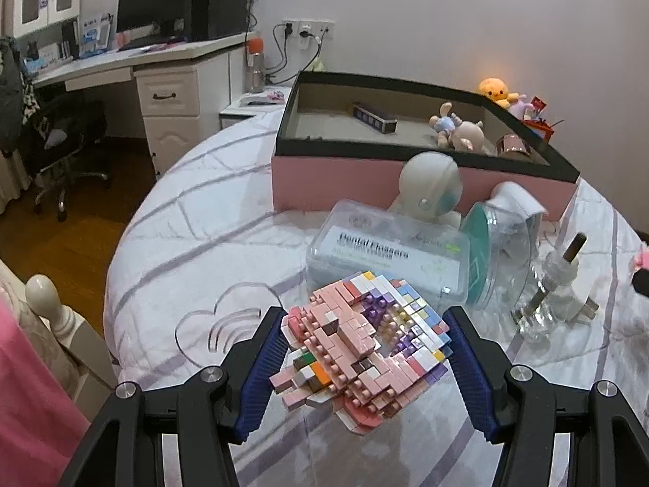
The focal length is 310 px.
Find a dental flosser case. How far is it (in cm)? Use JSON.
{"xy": [386, 253], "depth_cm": 16.8}
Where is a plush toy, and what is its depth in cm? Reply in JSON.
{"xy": [454, 132], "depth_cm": 33.3}
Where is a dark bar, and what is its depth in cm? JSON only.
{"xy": [374, 119], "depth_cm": 37.0}
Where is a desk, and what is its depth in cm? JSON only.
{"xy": [132, 61], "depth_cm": 80.5}
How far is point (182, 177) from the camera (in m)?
0.248
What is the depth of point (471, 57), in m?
1.206
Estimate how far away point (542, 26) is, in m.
1.034
